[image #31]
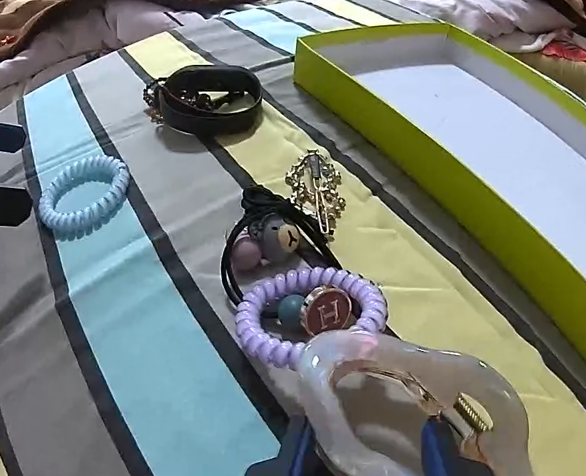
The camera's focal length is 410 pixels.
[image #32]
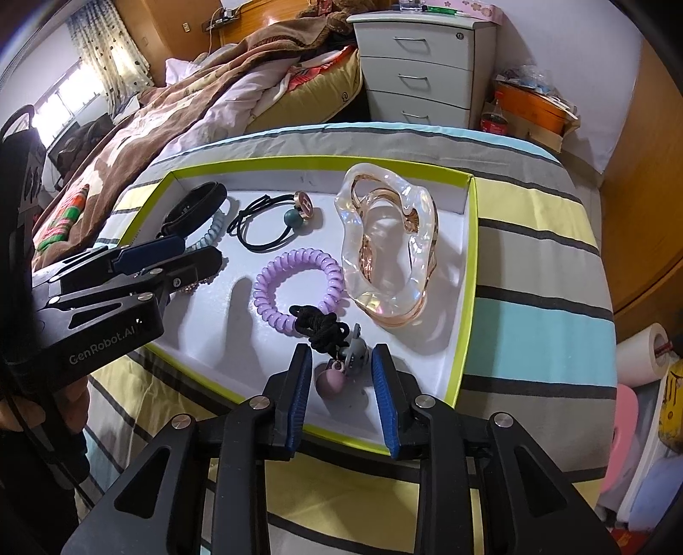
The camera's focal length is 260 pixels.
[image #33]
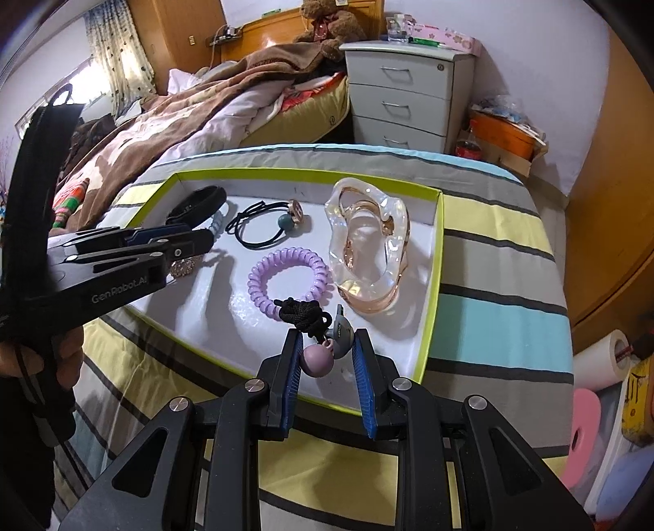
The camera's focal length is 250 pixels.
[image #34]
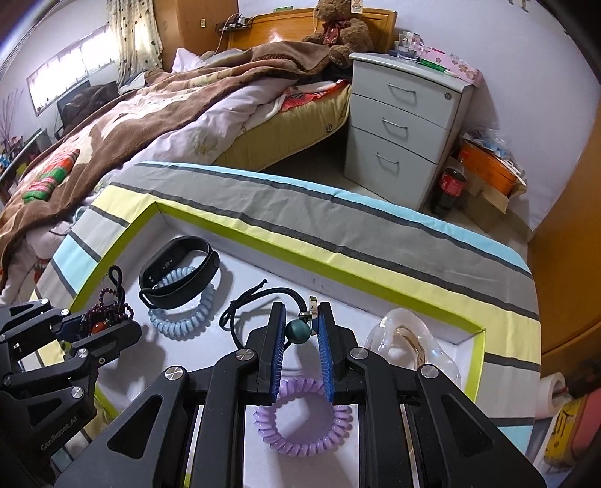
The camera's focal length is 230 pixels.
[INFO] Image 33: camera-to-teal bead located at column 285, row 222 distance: 18.7 cm.
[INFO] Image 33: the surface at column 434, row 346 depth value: 13.4 cm.
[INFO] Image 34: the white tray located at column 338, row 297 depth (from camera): 15.1 cm.
